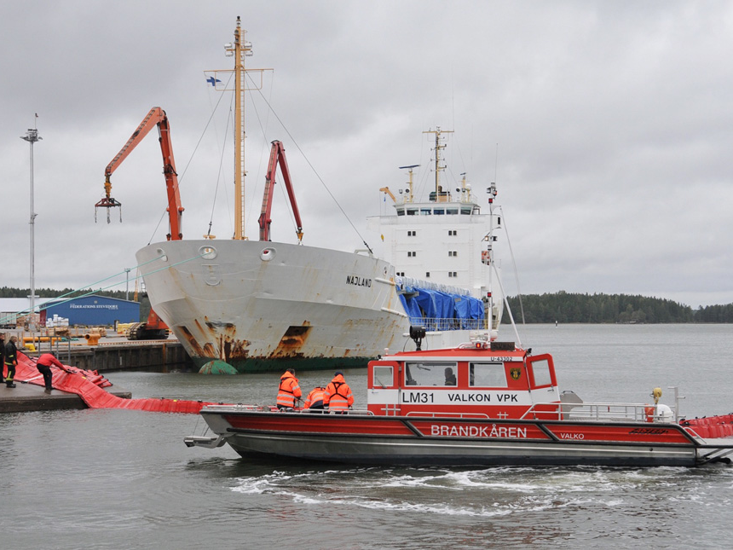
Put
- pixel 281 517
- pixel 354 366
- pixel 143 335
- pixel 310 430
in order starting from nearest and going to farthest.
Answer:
pixel 281 517 → pixel 310 430 → pixel 354 366 → pixel 143 335

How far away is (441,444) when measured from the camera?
1391 cm

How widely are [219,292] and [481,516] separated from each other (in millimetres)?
20146

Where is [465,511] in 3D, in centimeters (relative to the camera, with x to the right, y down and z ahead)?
(139, 331, 1157)

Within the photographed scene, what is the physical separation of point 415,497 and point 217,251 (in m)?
18.7

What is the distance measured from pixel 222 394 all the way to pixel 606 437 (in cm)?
1546

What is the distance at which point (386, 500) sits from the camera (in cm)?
1209

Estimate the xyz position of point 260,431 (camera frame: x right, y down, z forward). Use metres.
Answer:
(-1.86, 2.74, 14.47)

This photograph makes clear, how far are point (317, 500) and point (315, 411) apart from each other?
242 centimetres

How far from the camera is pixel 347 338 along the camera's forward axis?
35.0 meters

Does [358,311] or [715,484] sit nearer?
[715,484]

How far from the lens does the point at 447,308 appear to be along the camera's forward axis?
46.4 metres

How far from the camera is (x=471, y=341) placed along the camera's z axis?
583 inches

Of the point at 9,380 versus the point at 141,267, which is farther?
the point at 141,267

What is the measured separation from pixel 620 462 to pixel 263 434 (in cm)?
607

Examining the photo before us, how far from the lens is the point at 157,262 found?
104ft

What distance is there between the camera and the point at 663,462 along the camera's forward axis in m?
13.7

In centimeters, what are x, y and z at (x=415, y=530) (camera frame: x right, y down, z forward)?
(63, 331, 1068)

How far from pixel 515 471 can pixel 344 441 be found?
2.92 metres

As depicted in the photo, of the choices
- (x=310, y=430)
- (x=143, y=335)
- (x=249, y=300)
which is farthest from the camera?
(x=143, y=335)

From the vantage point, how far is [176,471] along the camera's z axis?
14164 mm

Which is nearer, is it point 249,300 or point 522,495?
point 522,495

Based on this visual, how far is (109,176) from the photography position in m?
33.6
